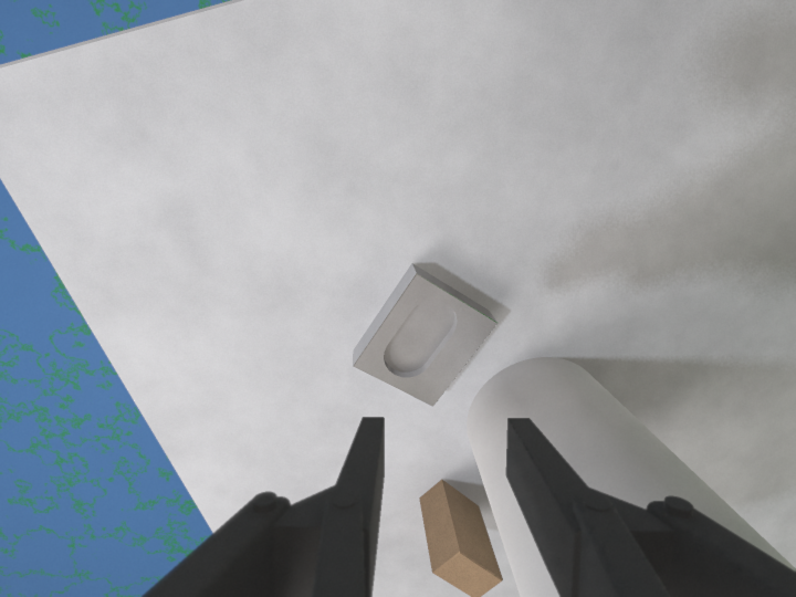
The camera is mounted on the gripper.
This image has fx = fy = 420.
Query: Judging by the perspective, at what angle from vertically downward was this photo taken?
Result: about 22 deg
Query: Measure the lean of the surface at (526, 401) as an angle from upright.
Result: about 2 deg
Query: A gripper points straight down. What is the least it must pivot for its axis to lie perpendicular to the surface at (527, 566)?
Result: about 89 deg
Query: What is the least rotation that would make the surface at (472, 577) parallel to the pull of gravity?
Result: about 90 deg
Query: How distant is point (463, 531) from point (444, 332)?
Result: about 6.0 in
